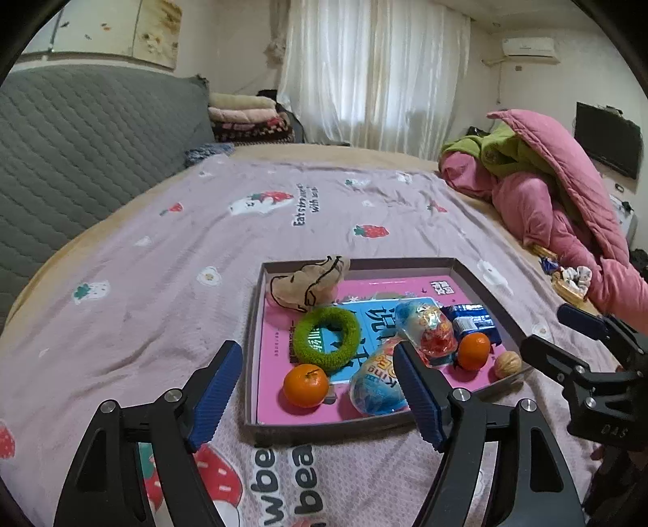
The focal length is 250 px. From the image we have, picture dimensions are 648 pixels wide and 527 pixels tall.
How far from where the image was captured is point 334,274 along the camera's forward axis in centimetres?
25.2

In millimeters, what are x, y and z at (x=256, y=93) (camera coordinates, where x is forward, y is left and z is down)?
(2041, 667, -1933)

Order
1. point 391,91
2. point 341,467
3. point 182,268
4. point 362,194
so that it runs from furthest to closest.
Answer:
point 391,91 > point 362,194 > point 182,268 > point 341,467

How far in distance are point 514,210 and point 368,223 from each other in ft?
1.60

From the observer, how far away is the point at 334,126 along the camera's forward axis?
2.34 m

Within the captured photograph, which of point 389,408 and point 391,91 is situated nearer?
point 389,408

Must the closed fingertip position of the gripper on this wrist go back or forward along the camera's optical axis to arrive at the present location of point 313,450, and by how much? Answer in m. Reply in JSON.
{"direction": "forward", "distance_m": 0.030}

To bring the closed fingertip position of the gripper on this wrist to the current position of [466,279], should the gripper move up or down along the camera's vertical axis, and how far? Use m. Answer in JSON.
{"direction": "up", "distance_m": 0.033}

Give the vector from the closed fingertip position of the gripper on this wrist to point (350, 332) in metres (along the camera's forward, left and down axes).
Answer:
(0.113, -0.030, 0.020)

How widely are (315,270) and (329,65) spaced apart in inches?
108.69

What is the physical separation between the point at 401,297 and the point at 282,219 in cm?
29.5

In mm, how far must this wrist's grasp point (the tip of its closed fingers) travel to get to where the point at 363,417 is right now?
106

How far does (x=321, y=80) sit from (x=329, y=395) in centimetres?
281.3

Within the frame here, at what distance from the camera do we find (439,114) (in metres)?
2.26

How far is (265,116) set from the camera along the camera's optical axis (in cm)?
152.7

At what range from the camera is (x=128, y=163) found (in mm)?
623

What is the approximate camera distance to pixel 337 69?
1.95 meters

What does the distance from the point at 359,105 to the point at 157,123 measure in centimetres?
218.4

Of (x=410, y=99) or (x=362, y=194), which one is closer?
(x=362, y=194)

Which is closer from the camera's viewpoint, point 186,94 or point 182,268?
point 182,268

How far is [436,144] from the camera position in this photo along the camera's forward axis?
8.206ft

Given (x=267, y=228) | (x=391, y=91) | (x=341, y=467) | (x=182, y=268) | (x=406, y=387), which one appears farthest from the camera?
(x=391, y=91)

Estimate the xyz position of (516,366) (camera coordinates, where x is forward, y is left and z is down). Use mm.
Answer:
(184, -201, 90)

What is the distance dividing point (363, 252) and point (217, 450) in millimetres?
359

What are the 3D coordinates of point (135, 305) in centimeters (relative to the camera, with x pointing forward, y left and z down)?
(26.7, 24.7, 3.7)

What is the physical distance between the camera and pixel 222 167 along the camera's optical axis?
2.674 ft

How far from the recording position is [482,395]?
0.581 ft
